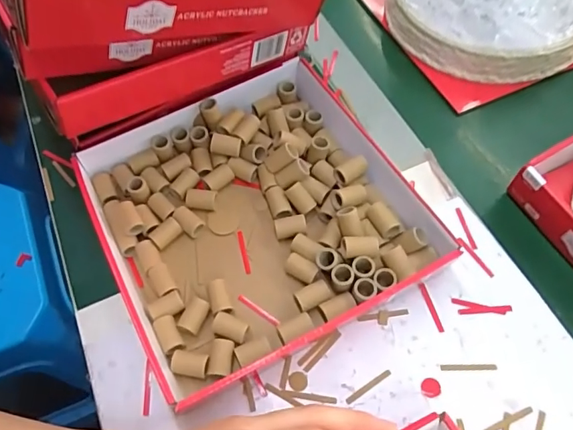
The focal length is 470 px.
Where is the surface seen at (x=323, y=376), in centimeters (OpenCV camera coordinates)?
(2.7, 12.0, 34.7)

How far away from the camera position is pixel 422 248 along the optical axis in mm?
373

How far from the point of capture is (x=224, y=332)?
1.135ft

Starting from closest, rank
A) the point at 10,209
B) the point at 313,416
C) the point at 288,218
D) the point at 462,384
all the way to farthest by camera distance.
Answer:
the point at 313,416, the point at 462,384, the point at 288,218, the point at 10,209

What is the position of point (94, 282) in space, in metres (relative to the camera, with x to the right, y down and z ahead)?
(-0.161, 0.057, 0.383)

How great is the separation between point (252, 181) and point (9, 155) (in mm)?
907

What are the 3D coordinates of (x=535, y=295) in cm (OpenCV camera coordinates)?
(19.1, 6.2, 37.3)

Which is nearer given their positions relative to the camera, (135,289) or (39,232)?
(135,289)

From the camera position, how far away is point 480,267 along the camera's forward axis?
0.387 meters

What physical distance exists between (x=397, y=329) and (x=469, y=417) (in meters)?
0.074

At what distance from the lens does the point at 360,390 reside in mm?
341

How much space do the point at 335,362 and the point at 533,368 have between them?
14.1cm

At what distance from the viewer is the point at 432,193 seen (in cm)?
41.9

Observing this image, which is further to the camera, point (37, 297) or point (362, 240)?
point (37, 297)

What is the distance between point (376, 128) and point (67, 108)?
30.1 centimetres

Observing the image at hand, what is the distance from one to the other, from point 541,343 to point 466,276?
0.069m

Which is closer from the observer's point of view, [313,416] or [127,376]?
[313,416]

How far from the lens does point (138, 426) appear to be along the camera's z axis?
1.079ft

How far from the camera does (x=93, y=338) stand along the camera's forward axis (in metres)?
0.360

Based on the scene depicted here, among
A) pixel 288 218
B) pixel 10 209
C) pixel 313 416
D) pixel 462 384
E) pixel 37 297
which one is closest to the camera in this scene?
pixel 313 416

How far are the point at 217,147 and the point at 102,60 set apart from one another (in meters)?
0.121

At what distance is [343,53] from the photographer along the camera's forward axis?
51.8cm

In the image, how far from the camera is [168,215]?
0.397m
